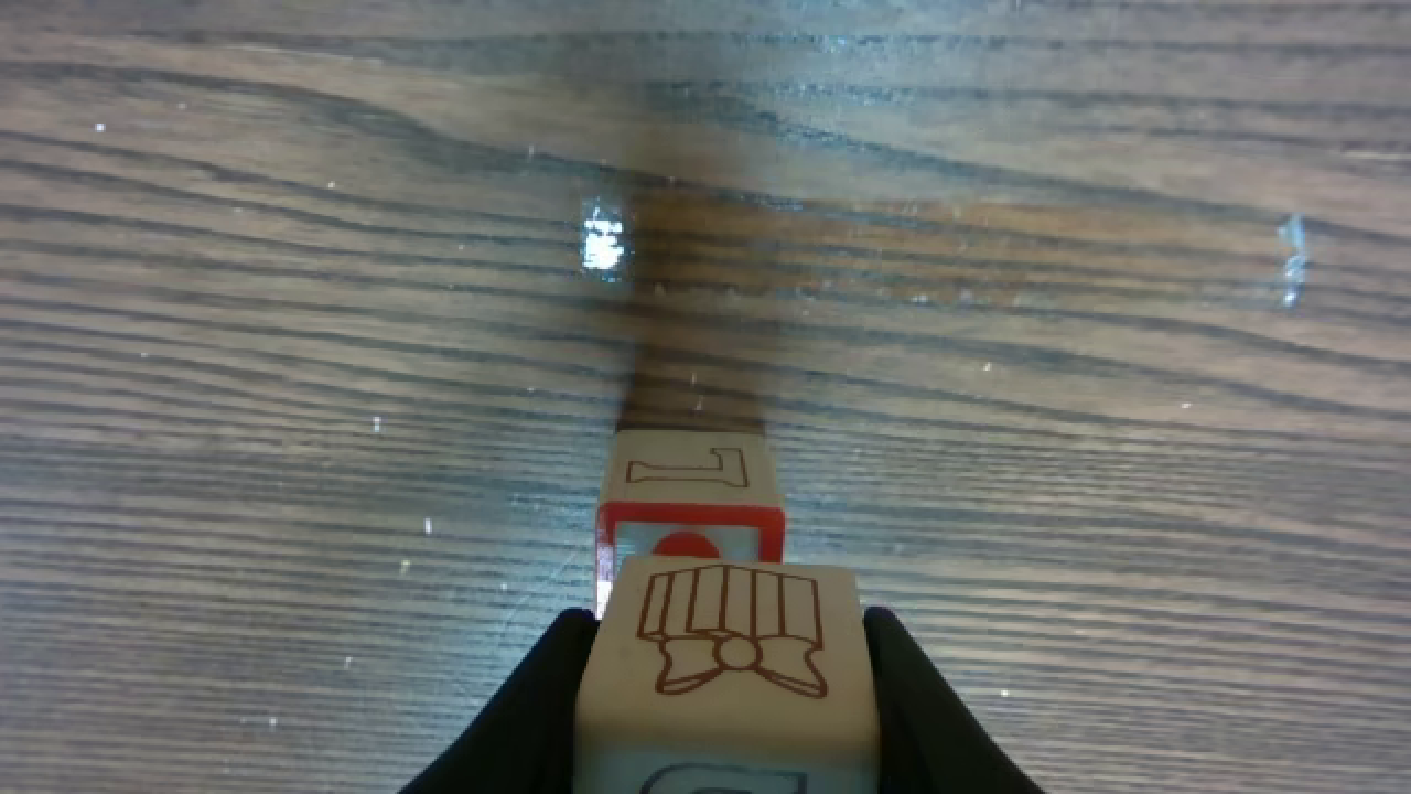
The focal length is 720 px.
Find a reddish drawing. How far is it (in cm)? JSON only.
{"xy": [733, 618], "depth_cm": 8.4}
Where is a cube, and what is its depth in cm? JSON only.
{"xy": [728, 702], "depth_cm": 7.3}
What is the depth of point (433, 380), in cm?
13.3
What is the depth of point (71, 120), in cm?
11.8
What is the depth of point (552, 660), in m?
0.077
